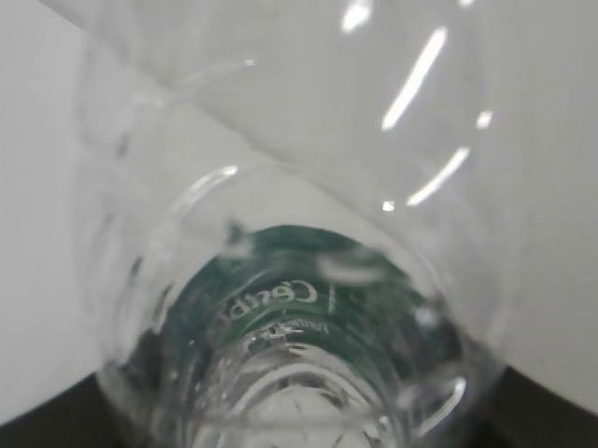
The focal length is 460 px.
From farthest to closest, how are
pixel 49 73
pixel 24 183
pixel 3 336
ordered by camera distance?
pixel 49 73
pixel 24 183
pixel 3 336

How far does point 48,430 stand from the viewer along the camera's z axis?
6.2 centimetres

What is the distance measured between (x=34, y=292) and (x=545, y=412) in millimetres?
324

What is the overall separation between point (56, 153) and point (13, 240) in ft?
0.322

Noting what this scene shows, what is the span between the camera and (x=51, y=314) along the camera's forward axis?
1.003 ft

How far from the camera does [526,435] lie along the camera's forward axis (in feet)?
0.197

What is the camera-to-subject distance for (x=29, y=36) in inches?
18.46

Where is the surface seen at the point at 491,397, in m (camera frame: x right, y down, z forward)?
(0.030, 0.030, 0.072)

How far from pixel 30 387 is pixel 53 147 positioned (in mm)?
207

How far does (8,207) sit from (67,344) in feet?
0.379

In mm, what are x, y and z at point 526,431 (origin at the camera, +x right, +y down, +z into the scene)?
(30, 30, 61)

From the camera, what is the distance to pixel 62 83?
1.482 feet

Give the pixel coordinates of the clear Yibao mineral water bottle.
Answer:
(300, 309)

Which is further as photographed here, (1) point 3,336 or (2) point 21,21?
(2) point 21,21

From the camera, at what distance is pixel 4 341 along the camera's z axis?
28.0 cm

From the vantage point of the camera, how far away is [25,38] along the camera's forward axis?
1.523 feet

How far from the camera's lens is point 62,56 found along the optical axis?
1.564 feet

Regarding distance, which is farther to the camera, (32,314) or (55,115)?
(55,115)
